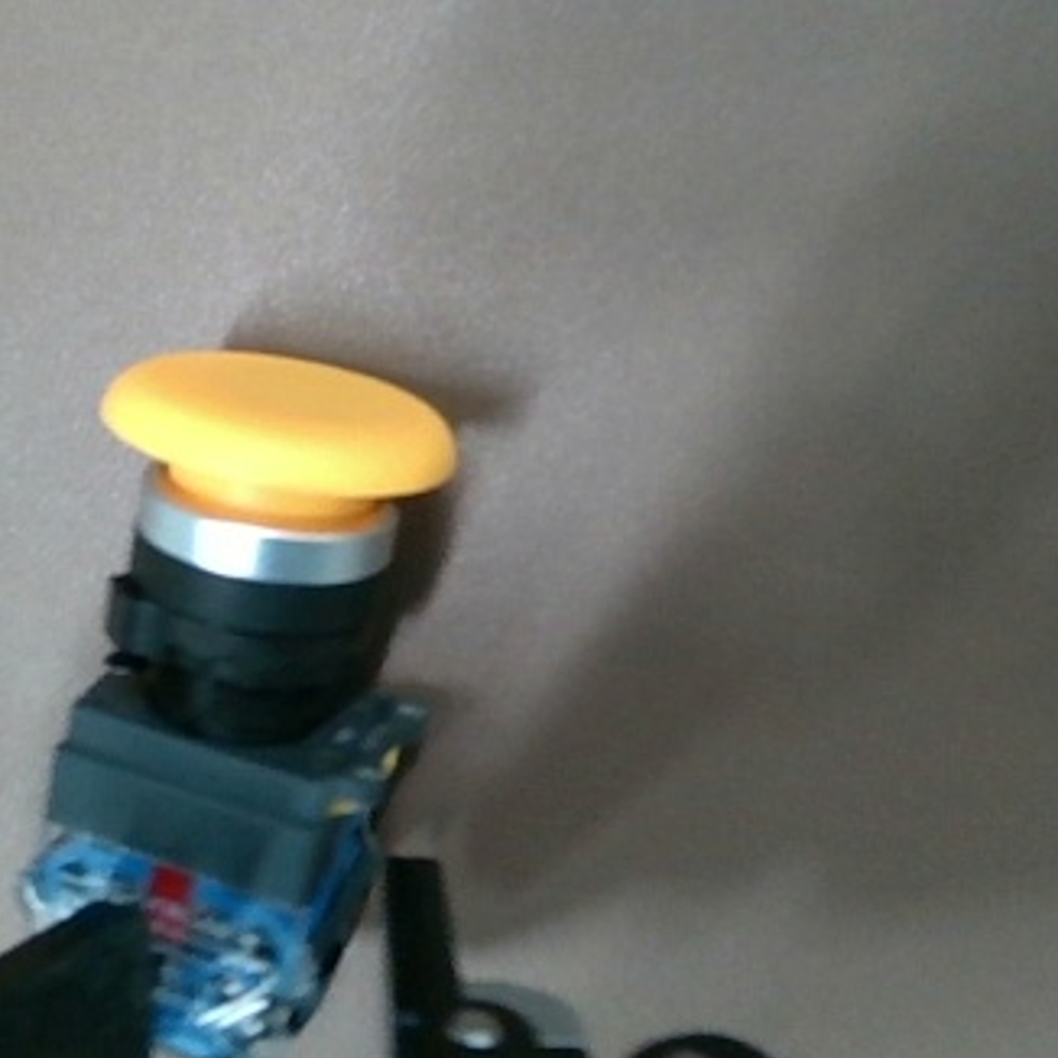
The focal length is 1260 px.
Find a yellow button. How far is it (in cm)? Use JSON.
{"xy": [261, 436], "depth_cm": 11.5}
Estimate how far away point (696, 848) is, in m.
0.153
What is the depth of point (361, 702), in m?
0.138
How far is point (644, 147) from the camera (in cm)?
14.1
